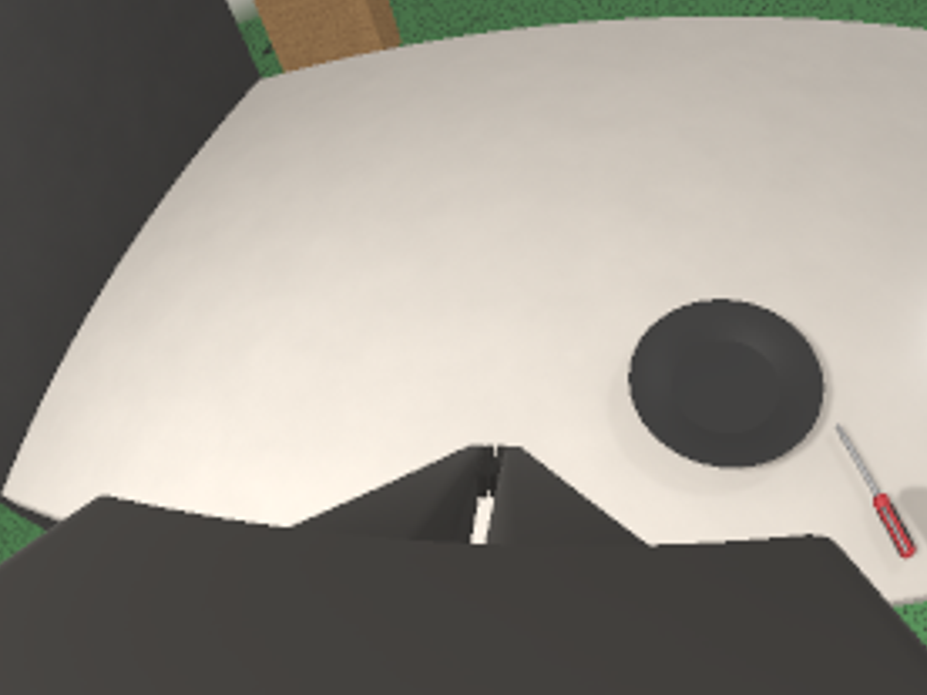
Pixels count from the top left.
For the fingers to point straight at the screwdriver near (x=885, y=505), how much horizontal and vertical travel is needed? Use a full sentence.
Getting the TCP in line with the screwdriver near (x=885, y=505) takes 25.5 cm right and 12.8 cm down.

Teleop check — nudging the hand 73 cm forward, would it still be short of the plate near (x=727, y=384)? Reply YES or NO.
NO.

how far is the screwdriver near (x=885, y=505) in front of gripper along the direction its pointing
Use a full sentence.
In the gripper's forward direction, the gap from the tips to the screwdriver near (x=885, y=505) measures 18.6 cm.

